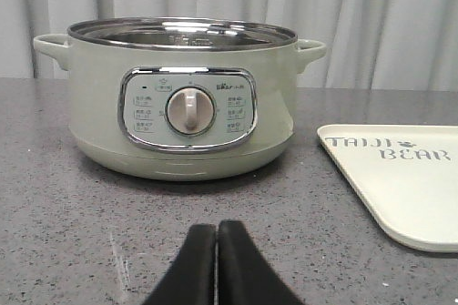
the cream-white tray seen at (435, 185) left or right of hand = right
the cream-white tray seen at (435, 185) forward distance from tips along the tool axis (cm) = 28.5
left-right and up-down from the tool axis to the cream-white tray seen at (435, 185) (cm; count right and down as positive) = [22.0, 13.1]
